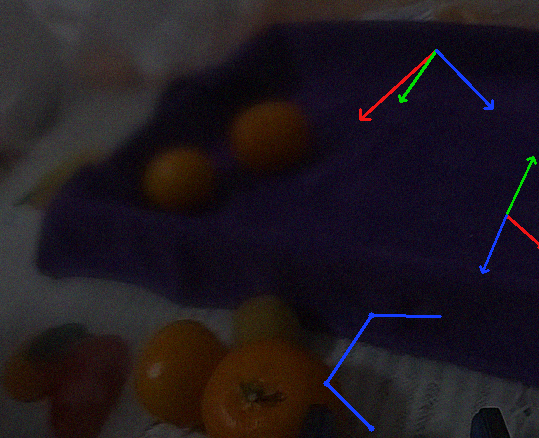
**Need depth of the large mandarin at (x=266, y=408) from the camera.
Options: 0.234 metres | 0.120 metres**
0.120 metres

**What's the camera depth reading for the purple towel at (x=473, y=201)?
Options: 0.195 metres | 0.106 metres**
0.195 metres

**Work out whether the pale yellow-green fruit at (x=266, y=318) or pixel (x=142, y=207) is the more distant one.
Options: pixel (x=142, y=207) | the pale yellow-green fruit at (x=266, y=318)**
pixel (x=142, y=207)

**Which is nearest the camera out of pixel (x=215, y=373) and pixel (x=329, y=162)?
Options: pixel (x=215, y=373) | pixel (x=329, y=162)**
pixel (x=215, y=373)

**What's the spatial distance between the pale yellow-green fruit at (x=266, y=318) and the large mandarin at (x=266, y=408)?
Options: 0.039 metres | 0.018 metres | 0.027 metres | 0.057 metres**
0.039 metres

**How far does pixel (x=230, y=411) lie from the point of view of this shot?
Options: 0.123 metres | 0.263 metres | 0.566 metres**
0.123 metres

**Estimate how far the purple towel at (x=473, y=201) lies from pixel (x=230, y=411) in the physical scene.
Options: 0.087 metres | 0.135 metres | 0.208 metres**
0.135 metres

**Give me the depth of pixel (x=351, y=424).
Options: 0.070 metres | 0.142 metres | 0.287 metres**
0.142 metres

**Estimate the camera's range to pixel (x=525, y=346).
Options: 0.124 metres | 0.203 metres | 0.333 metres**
0.124 metres

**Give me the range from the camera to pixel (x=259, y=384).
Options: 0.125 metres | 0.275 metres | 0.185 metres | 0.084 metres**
0.125 metres

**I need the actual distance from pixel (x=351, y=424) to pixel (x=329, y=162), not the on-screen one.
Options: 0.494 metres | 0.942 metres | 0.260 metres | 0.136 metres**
0.136 metres

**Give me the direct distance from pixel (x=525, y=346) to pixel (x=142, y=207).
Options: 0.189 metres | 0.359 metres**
0.189 metres

